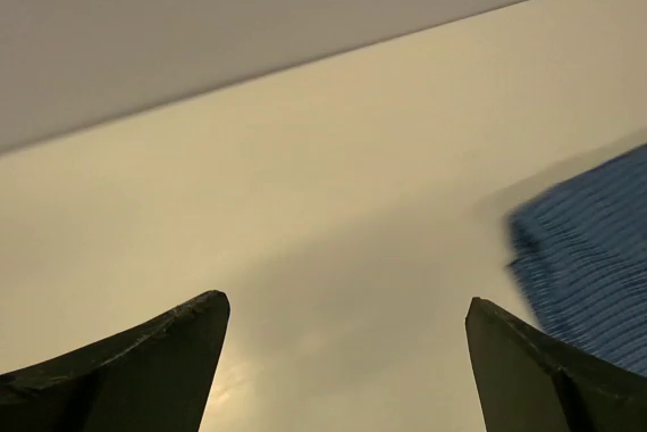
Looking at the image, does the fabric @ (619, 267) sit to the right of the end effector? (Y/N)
Y

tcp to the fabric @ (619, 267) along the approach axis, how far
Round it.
18 centimeters

